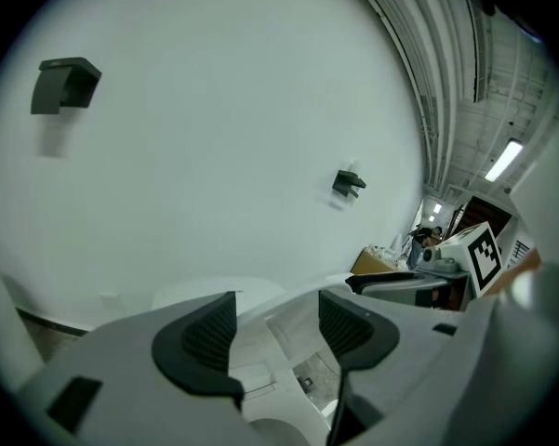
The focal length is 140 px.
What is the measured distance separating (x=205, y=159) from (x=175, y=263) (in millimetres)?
369

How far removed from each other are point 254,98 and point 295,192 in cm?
37.3

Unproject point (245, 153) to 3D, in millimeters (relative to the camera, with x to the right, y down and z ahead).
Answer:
(-109, -220, 412)

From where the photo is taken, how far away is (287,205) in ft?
1.917

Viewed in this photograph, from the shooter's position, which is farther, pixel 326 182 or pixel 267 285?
pixel 326 182

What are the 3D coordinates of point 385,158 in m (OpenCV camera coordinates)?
(0.836, -0.514, 0.899)

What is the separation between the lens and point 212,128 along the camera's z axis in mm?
333

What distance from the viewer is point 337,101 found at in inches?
19.34

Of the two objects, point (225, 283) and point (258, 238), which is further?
point (258, 238)

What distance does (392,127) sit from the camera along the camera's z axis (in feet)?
2.671

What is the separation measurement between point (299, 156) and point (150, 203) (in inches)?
20.84

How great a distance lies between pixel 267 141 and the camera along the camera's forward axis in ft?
1.414

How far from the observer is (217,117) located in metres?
0.325

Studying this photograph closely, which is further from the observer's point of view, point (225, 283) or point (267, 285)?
point (267, 285)

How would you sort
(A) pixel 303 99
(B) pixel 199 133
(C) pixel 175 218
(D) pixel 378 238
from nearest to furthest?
1. (B) pixel 199 133
2. (C) pixel 175 218
3. (A) pixel 303 99
4. (D) pixel 378 238

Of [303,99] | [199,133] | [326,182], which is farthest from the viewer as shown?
[326,182]

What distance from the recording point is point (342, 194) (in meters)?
0.757

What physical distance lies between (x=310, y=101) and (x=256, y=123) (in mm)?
250

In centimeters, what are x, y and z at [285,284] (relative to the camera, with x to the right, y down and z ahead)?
(3.4, 37.9, 81.5)

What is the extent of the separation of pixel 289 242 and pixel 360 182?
1.573ft

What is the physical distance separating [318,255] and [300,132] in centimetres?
69.8

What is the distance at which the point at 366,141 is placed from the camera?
70.2 centimetres

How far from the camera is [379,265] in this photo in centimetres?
114.3
